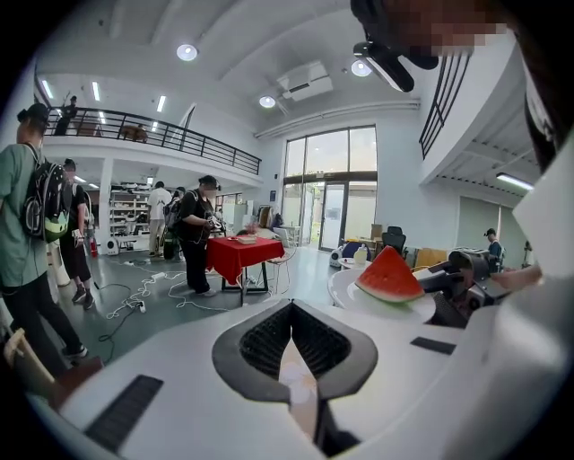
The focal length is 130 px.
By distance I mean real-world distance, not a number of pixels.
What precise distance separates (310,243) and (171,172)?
17.680 ft

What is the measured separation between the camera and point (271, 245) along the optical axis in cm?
165.7

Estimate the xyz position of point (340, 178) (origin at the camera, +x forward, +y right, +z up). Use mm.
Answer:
(4126, 1643, 1778)

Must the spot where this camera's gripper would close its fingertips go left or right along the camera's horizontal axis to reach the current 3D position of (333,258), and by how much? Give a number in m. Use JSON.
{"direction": "right", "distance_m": 1.051}

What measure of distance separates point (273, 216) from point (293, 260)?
2.10 metres

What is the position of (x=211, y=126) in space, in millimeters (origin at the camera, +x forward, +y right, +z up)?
(3669, -2755, 3738)

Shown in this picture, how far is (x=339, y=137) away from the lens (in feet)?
13.39

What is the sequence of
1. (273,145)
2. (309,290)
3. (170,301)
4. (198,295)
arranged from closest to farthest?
(170,301) → (198,295) → (309,290) → (273,145)

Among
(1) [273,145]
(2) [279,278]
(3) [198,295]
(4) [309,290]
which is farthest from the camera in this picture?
(1) [273,145]

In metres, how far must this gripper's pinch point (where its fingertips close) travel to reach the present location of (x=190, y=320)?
1.63

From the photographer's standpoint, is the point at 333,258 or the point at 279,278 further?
the point at 333,258

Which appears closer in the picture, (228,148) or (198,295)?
(198,295)

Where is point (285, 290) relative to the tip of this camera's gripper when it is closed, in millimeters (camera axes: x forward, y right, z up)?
(1868, -73, -824)

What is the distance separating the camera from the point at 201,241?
1488 mm

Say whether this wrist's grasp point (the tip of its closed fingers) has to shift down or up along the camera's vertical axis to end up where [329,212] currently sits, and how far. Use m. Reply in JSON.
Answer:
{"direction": "up", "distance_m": 0.745}

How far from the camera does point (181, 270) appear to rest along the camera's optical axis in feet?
6.71

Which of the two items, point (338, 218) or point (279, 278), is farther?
point (338, 218)

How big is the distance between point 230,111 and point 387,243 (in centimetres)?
663.6

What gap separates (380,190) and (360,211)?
0.85 m

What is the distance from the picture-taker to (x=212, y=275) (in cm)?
211.7

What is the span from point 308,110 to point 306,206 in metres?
3.62

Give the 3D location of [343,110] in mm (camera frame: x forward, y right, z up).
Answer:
(3300, 1684, 3899)

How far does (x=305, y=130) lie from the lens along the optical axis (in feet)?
14.62

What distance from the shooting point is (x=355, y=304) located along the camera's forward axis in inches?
5.60

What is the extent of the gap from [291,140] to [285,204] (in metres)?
2.81

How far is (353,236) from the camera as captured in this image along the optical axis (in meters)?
4.05

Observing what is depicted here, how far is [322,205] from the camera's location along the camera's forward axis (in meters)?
4.65
